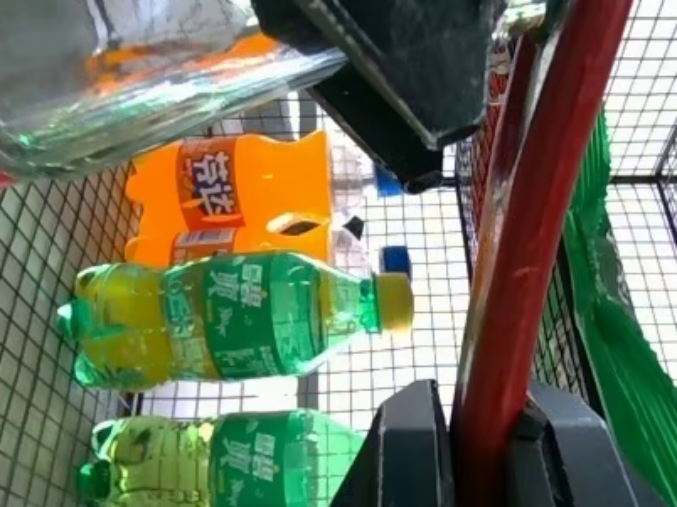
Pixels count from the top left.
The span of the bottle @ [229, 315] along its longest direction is 16.2 centimeters.
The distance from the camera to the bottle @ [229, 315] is 29.8 centimeters.
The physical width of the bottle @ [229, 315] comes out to 5.8 centimeters.
